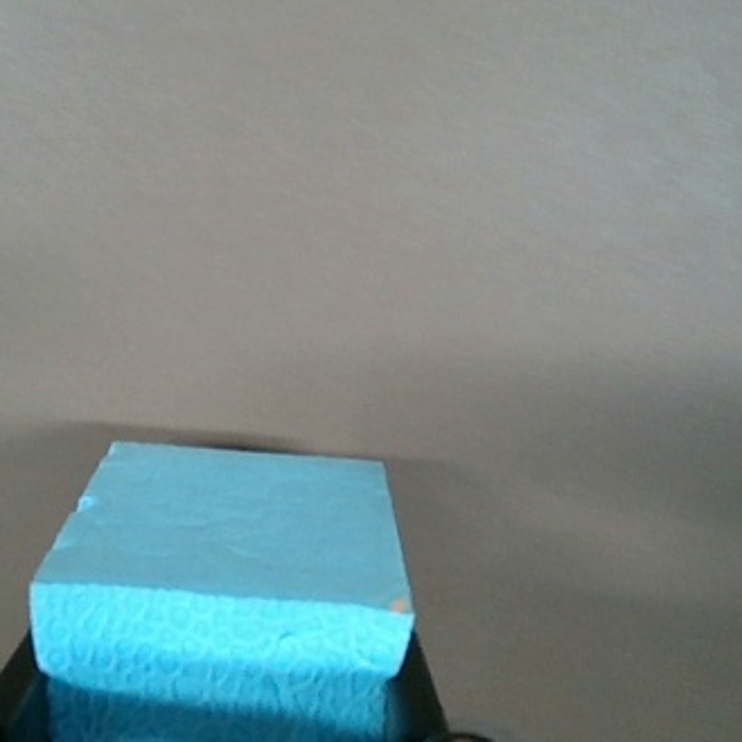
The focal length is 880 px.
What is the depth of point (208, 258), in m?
0.213
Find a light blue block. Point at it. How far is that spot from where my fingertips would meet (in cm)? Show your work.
Where the fingertips would meet: pixel (222, 698), depth ≈ 16.4 cm
Light blue block: pixel (222, 594), depth ≈ 12.7 cm
Forward = object depth - fingertip depth = 12.7 - 16.4 = -3.7 cm
Right of the fingertips ≈ 0.2 cm
Down from the fingertips ≈ -2.9 cm
Straight-line distance = sqrt(forward^2 + right^2 + down^2) = sqrt((-3.7)^2 + 0.2^2 + (-2.9)^2) = 4.7 cm
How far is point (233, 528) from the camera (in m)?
0.149
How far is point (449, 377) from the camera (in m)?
0.219
